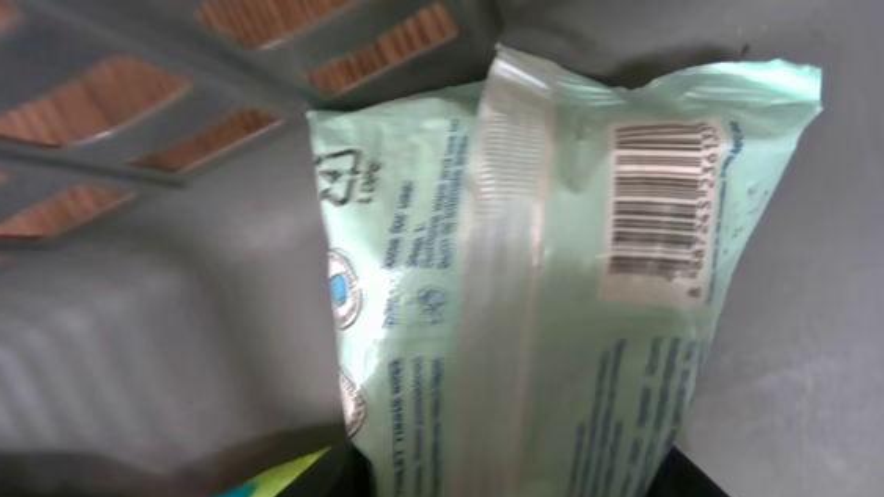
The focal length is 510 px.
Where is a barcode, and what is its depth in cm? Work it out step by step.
Pixel: (668, 151)
Edge pixels: (658, 302), (668, 123)
Span in pixels = √((668 - 658)² + (302 - 123)²) = 179 px
Real span ≈ 2.7 cm
Distance from the camera = focal length · real span / span in pixels = 510 · 2.7 / 179 = 7.7 cm
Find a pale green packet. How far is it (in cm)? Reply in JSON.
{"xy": [534, 257], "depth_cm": 7.4}
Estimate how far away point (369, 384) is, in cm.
7.5
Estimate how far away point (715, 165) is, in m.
0.074
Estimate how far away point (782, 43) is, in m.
0.100
